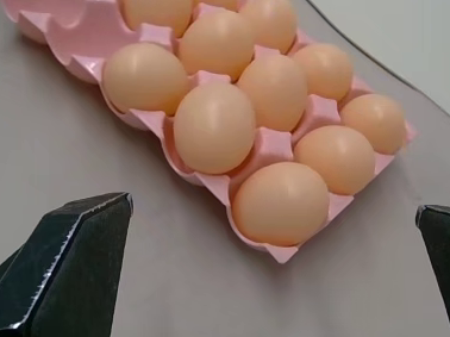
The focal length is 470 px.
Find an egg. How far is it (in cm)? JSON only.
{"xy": [281, 203], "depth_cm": 20.9}
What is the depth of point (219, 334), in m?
0.203
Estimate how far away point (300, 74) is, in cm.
25.4
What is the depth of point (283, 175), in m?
0.215
